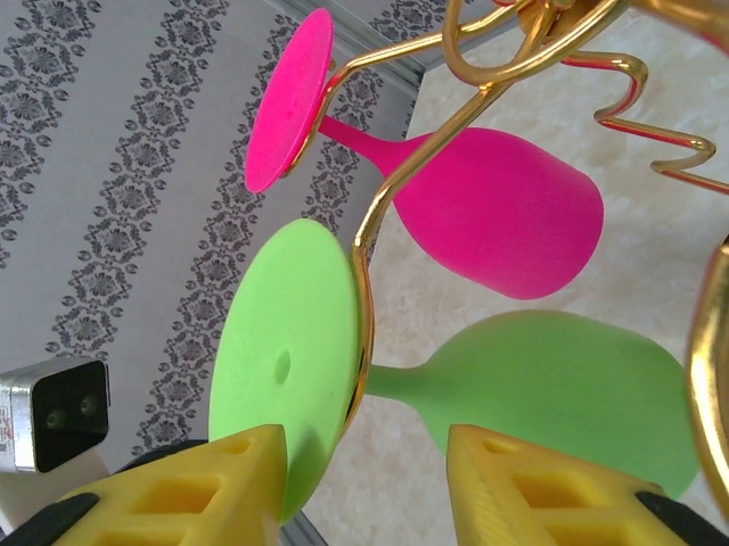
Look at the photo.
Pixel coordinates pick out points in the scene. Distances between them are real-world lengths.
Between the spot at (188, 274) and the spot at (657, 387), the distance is 591 millimeters.
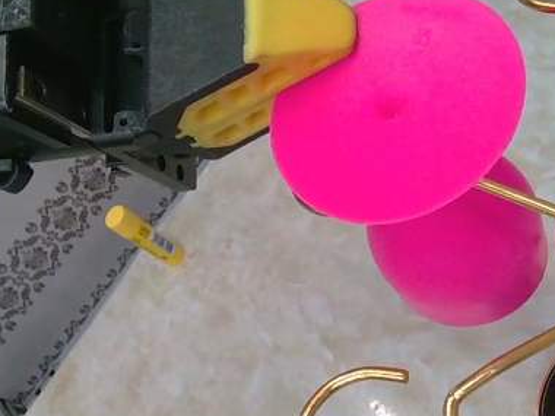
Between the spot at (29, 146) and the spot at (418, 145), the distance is 138 millimeters.
